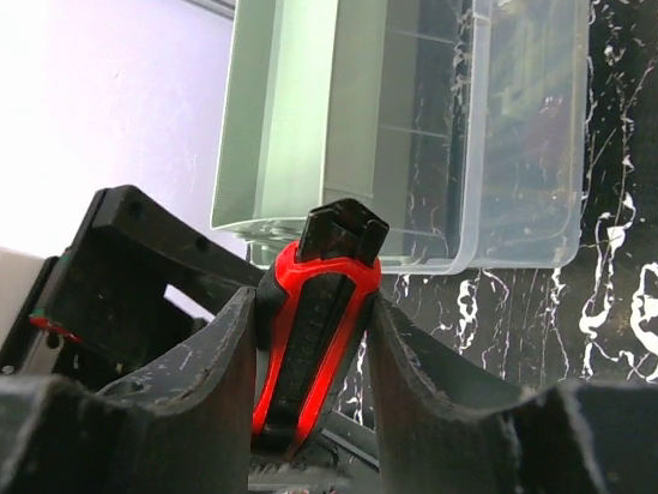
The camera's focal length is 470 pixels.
Between pixel (631, 49) and pixel (285, 353), the one that comes first in depth is pixel (285, 353).
Relative to the camera, pixel (5, 381) sits at a depth of 1.4 inches.
The distance from the camera to pixel (369, 411) is 23.8 inches.
